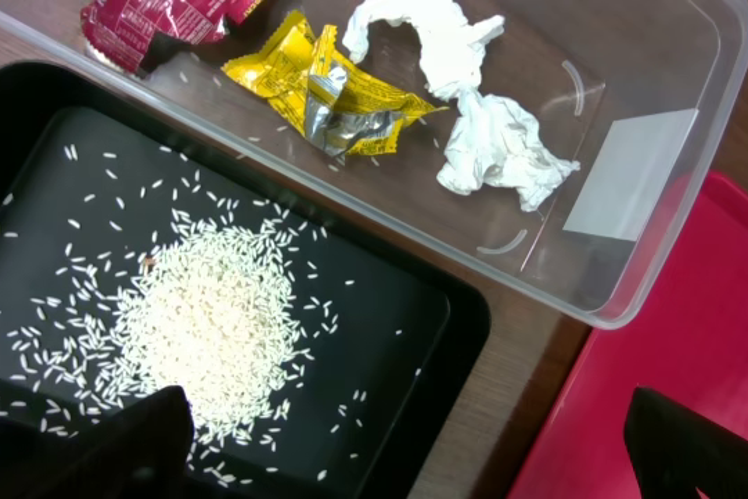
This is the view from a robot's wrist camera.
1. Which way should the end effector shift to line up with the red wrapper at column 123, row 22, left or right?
Left
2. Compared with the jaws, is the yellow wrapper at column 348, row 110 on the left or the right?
Left
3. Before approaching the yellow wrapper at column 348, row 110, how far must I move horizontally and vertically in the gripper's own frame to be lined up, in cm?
3.4 cm left, then 3.4 cm up
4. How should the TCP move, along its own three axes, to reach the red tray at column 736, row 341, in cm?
27.3 cm right, then 16.2 cm down, then 23.4 cm forward
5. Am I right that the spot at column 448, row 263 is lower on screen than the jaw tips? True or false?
False
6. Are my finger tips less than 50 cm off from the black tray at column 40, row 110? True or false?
True
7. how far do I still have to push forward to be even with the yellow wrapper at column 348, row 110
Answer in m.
0.179 m
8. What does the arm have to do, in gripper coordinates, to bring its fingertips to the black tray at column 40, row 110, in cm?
18.3 cm left, then 3.8 cm up, then 15.7 cm forward
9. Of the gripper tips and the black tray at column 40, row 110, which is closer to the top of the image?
The black tray at column 40, row 110
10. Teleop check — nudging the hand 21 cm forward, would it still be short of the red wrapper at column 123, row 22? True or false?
False
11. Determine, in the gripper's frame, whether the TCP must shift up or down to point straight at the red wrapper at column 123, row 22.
Up
